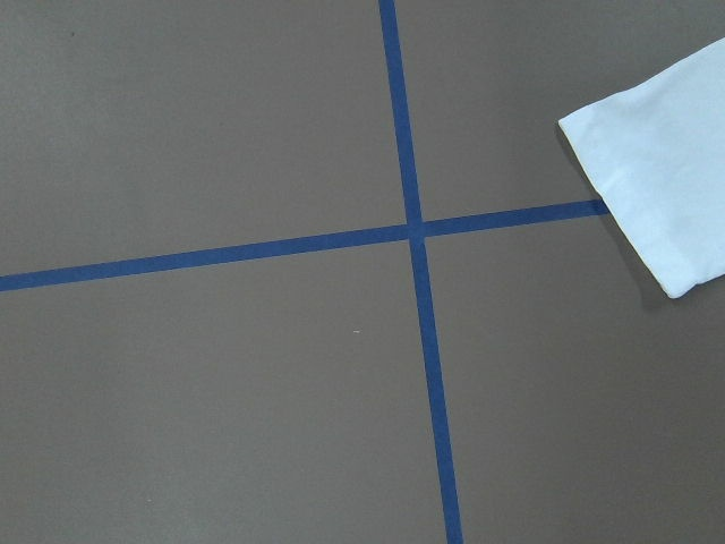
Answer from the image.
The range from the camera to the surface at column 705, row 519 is 32.5 cm.
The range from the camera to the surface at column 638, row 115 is 32.9 cm.
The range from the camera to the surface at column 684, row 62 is 32.8 cm.
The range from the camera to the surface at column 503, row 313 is 33.3 cm.
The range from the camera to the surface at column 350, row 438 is 33.7 cm.
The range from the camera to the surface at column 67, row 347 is 34.7 cm.
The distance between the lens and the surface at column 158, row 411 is 34.4 cm.
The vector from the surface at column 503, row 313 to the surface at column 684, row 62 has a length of 19.3 cm.
